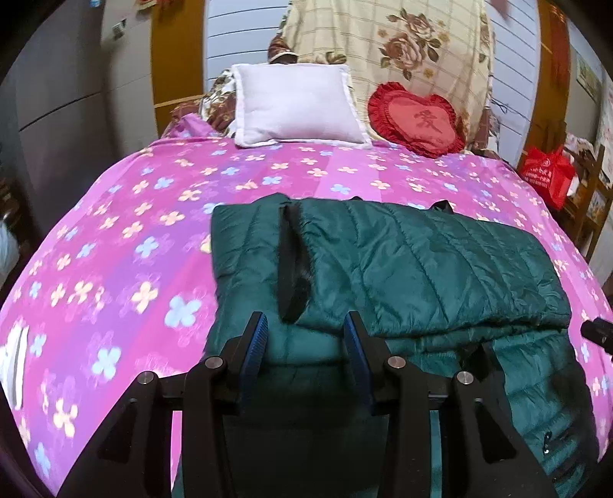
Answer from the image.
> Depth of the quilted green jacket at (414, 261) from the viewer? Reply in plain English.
Maybe 16.9 centimeters.
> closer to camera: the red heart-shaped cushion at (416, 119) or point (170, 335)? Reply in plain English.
The nearer one is point (170, 335).
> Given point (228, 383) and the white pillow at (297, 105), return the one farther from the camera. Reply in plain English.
The white pillow at (297, 105) is further away.
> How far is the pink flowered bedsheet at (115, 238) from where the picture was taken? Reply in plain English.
Roughly 28.5 centimeters from the viewpoint.
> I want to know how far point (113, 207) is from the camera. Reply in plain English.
Point (113, 207) sits about 34.9 centimeters away.
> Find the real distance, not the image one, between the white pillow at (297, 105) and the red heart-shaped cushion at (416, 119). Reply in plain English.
Around 50.8 centimeters, point to point.
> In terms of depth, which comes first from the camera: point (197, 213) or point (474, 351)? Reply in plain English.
Point (474, 351).
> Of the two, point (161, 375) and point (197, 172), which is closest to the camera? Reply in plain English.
Point (161, 375) is in front.
